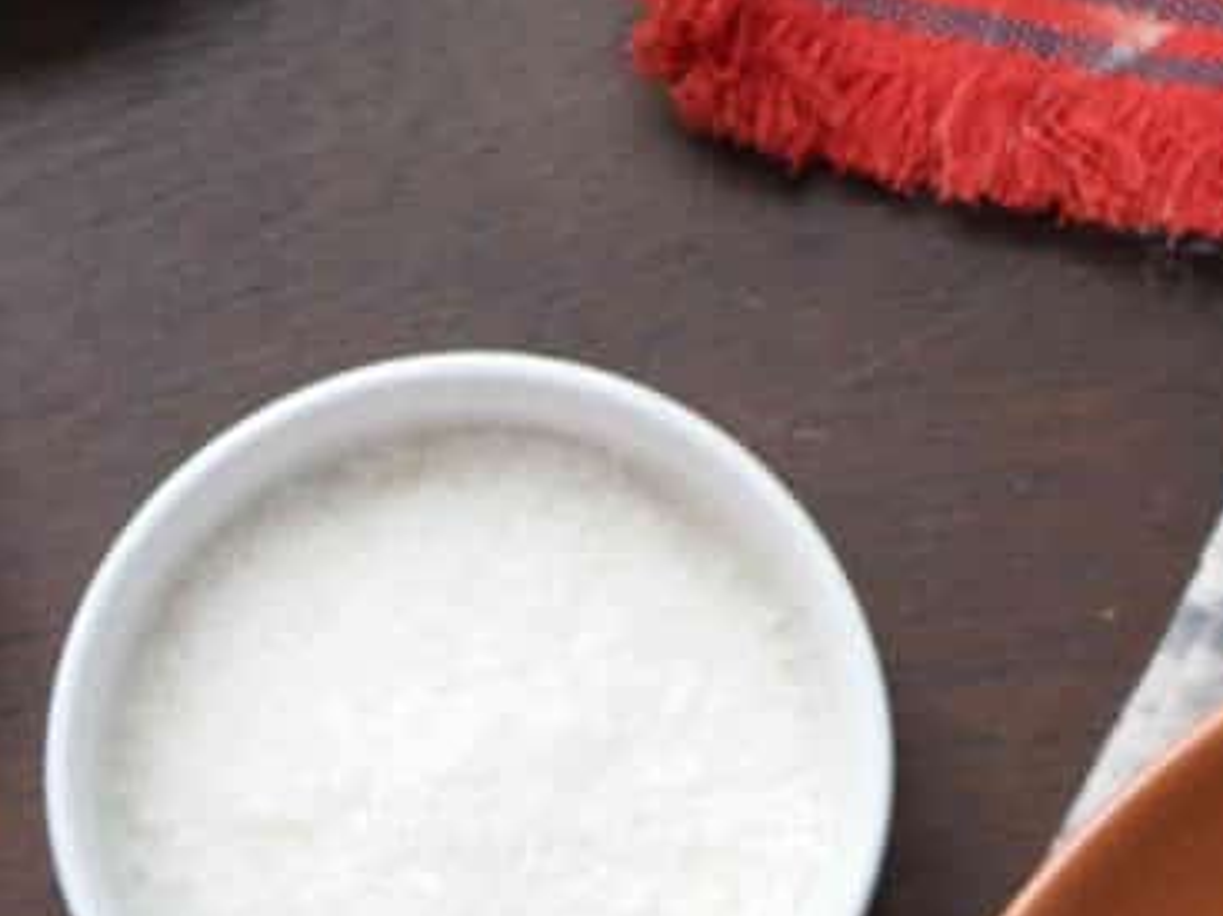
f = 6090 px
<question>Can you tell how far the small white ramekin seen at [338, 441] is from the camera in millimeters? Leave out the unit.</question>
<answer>642</answer>
